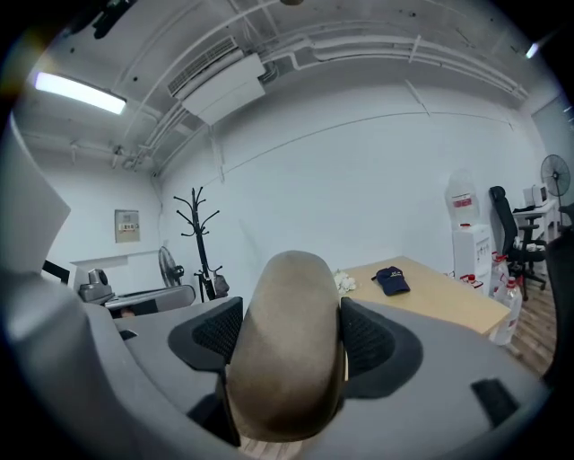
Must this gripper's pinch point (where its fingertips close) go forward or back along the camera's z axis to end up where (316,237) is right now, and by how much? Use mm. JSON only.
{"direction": "forward", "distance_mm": 1280}

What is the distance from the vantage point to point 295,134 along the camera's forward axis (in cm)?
143.3

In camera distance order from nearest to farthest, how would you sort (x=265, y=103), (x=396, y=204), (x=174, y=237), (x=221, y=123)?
(x=396, y=204) < (x=265, y=103) < (x=221, y=123) < (x=174, y=237)

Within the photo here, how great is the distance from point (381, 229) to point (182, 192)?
119.62 inches

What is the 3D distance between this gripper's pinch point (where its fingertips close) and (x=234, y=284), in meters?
1.913

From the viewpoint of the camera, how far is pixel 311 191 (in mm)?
1394

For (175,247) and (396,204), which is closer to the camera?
(396,204)

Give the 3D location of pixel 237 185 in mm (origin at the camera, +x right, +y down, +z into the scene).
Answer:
(-676, -584, 1680)

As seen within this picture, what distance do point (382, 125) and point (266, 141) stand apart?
1.402 meters

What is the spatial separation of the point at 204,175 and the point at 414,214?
279.1 centimetres

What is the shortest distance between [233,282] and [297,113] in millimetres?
2385

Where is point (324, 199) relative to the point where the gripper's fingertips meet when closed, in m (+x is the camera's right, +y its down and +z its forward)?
(0.372, -0.371, 1.249)

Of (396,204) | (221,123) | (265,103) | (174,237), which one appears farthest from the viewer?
(174,237)

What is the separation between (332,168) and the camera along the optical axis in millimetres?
1322

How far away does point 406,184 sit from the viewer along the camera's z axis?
109.1cm

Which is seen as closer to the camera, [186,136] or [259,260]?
[259,260]

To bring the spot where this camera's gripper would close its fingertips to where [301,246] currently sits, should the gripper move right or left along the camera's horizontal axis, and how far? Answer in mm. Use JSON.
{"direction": "right", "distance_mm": 147}

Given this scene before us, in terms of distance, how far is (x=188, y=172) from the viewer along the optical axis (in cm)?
198.8

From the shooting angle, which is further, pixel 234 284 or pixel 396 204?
pixel 234 284

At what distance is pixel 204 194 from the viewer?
6.167ft

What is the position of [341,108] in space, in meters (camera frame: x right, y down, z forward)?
(0.633, -1.466, 1.255)

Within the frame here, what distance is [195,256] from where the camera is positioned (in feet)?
6.516

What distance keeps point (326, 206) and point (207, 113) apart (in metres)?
2.003

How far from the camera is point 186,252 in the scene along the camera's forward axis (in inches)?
81.18

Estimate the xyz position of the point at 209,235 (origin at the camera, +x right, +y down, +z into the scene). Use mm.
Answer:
(-1173, 87, 1848)

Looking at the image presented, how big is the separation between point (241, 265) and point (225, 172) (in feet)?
4.264

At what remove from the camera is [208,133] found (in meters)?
1.740
